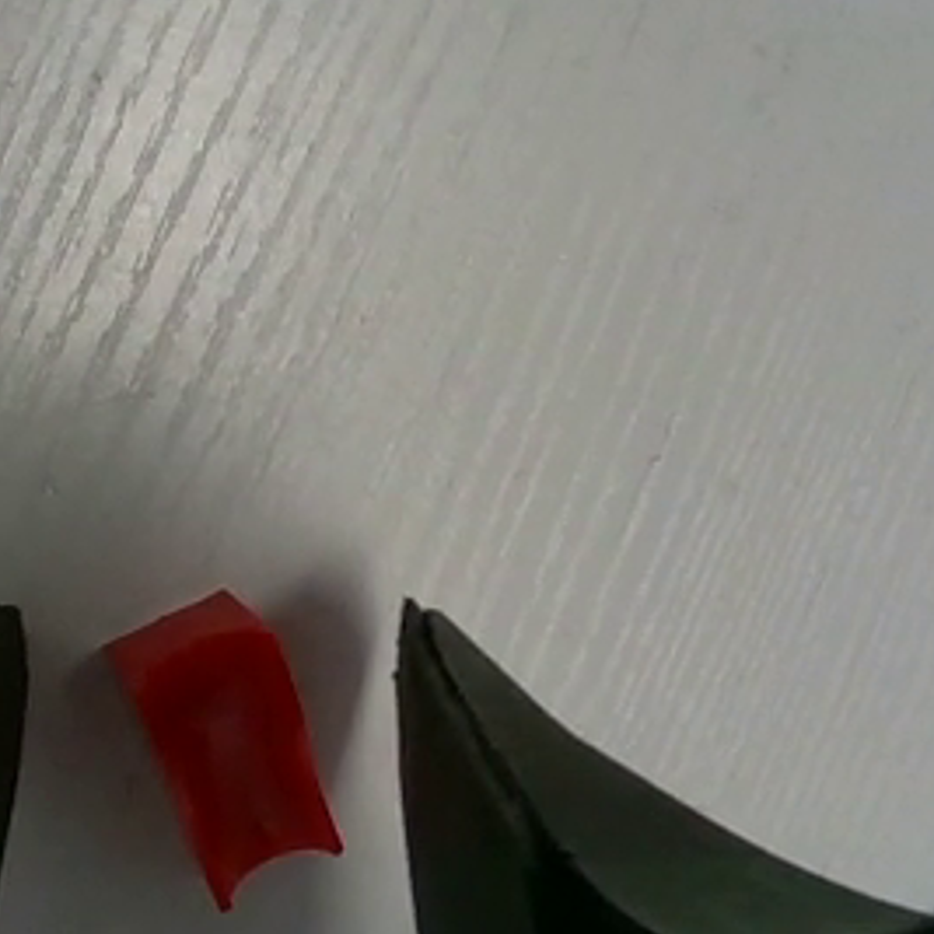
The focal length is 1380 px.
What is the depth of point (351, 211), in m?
0.155
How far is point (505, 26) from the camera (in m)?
0.157
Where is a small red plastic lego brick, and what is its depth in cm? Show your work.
Pixel: (229, 746)
Edges: (176, 609), (283, 856)
Span in pixels = √((283 − 176)² + (856 − 609)²) = 269 px
Actual span ≈ 3.1 cm
Distance from the camera = focal length × actual span ÷ span in pixels = 1380 × 3.1 ÷ 269 = 15.9 cm
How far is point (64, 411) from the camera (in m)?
0.149
